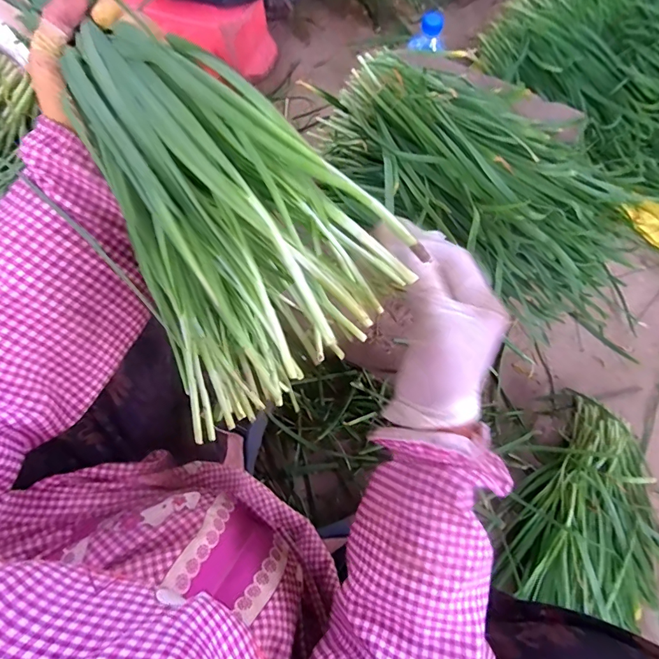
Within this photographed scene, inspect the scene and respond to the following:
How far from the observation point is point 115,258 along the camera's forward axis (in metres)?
0.305

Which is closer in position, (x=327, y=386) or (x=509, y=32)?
(x=327, y=386)

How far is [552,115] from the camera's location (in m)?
0.583

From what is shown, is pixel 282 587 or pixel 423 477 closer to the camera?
pixel 423 477

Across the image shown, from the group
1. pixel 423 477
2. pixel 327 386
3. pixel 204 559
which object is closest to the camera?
pixel 423 477

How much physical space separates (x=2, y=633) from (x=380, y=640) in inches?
7.98

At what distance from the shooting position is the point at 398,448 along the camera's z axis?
28.3 centimetres

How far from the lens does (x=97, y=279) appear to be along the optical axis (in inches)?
11.91

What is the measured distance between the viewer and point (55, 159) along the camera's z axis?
272mm

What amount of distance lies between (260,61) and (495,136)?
0.603m

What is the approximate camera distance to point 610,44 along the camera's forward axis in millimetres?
761

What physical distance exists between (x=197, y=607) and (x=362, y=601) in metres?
0.112

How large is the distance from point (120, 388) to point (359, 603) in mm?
249

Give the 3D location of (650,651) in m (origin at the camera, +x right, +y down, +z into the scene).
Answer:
(0.246, 0.247, 0.328)

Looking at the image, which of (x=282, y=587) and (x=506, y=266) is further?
(x=506, y=266)

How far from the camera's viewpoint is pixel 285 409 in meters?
0.683

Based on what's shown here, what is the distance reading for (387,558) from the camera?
0.277 meters

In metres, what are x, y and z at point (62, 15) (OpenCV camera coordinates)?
(-0.169, -0.199, 0.271)

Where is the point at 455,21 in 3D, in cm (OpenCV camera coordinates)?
(27.8, -68.2, 94.5)

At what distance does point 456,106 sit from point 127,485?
0.513 m

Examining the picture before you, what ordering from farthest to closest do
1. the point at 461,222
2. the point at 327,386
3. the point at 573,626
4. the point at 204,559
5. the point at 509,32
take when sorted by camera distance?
the point at 509,32, the point at 327,386, the point at 461,222, the point at 573,626, the point at 204,559

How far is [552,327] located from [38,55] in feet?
2.420

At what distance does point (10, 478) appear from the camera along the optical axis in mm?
289
